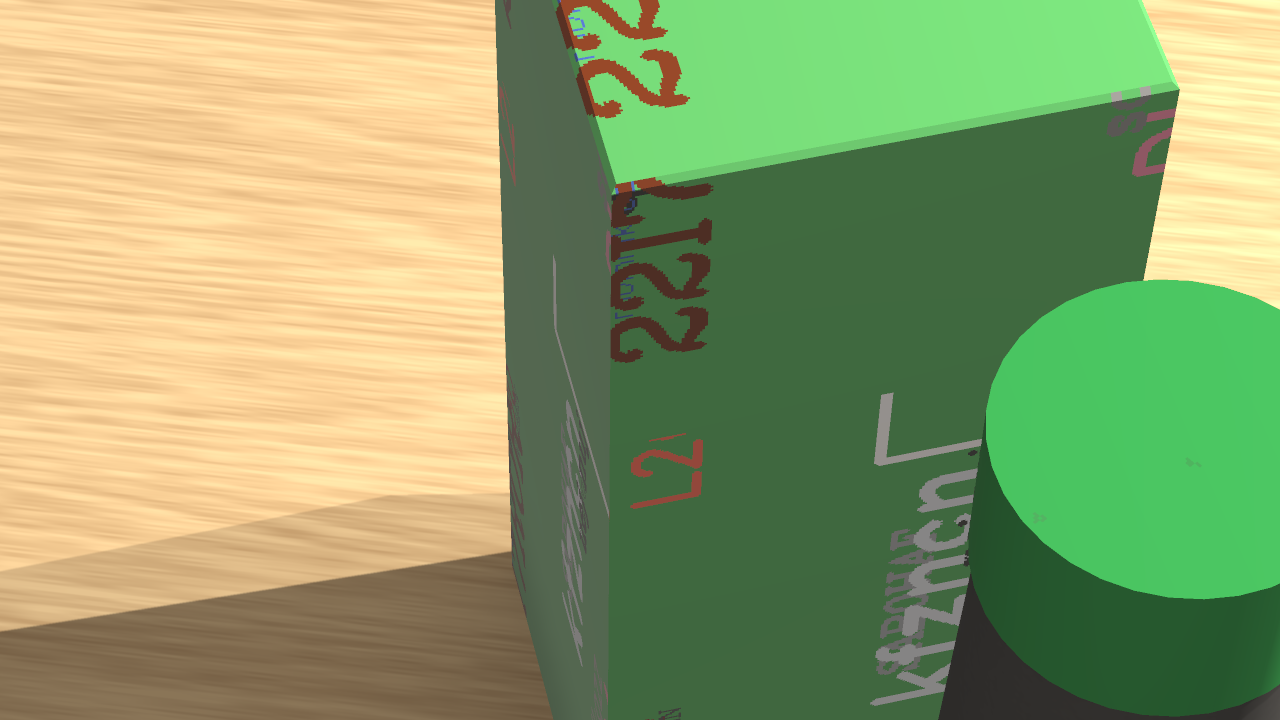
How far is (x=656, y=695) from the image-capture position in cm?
55.5

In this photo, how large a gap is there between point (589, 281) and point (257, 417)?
7.24 inches

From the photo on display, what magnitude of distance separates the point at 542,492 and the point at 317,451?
86 millimetres

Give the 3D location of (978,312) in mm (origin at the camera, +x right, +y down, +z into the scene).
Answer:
(44, -6, 497)

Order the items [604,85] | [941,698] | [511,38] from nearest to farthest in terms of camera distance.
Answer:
[604,85], [511,38], [941,698]

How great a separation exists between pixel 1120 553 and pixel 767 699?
0.278m

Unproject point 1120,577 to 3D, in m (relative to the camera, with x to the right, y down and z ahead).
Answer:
(0.036, 0.016, 0.288)

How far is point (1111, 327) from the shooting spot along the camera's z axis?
0.301 metres

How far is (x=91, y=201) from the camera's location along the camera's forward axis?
691 millimetres

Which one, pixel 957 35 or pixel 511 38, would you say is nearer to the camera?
pixel 957 35

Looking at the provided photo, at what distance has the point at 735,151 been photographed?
18.19 inches

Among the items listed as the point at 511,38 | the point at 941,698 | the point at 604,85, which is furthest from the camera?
the point at 941,698

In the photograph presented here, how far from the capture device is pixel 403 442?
2.169 feet

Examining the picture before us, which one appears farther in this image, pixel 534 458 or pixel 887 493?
pixel 534 458

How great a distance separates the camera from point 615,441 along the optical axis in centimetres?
50.1

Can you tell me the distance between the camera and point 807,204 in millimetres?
470

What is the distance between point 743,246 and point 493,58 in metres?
0.246

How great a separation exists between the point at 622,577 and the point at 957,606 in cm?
5.6

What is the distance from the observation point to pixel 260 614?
640mm

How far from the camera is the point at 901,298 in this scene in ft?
1.609

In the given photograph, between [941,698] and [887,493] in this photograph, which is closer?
[887,493]

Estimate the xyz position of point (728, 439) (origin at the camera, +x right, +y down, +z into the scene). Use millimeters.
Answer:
(12, 10, 507)

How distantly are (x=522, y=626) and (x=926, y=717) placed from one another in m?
0.087
